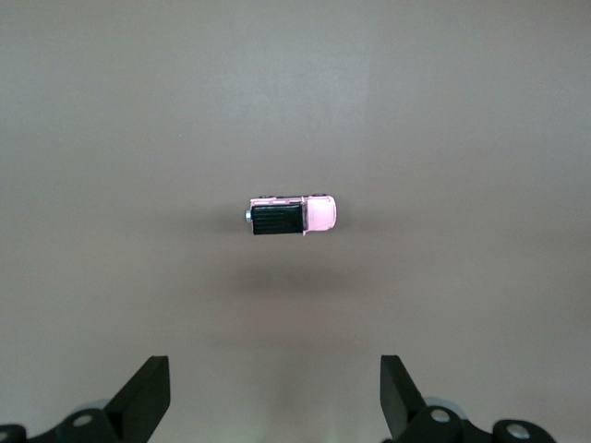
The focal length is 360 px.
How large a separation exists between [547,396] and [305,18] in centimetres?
74.1

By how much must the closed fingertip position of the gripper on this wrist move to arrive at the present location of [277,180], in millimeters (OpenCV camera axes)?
(-21, -130, 377)

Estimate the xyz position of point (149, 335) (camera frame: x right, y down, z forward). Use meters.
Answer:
(-0.251, 0.185, 0.598)

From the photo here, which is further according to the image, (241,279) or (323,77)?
(241,279)

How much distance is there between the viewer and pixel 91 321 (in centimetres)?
59.2

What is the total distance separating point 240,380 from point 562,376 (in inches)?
22.10

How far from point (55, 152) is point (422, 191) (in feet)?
1.815

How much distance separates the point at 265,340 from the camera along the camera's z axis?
60.1cm

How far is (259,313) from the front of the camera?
1.935 feet

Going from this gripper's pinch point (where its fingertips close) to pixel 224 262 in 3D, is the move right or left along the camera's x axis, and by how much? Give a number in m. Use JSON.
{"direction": "left", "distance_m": 0.107}

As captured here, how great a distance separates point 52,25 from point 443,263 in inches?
26.29

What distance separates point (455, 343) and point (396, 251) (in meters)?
0.198

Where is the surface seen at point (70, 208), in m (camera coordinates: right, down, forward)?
(-0.351, -0.027, 0.547)

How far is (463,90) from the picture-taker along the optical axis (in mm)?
511

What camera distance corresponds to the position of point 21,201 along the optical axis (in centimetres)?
54.4

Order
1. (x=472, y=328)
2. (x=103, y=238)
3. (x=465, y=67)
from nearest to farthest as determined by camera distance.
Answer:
(x=465, y=67) → (x=103, y=238) → (x=472, y=328)

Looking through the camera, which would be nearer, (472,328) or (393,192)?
(393,192)

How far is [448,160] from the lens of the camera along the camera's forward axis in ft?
1.750

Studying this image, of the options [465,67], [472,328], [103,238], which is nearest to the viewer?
[465,67]

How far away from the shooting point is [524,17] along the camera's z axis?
489 mm

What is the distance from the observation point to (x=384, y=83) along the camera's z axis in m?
0.508

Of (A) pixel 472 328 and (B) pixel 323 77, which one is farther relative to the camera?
(A) pixel 472 328

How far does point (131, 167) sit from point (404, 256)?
44.1cm

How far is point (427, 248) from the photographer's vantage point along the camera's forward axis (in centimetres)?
56.5

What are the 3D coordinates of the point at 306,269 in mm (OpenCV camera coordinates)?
(12, 71, 574)

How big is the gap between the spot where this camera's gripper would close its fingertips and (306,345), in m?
0.462

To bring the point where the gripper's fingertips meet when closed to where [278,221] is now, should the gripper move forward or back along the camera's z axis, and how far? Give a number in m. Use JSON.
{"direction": "forward", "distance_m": 0.346}
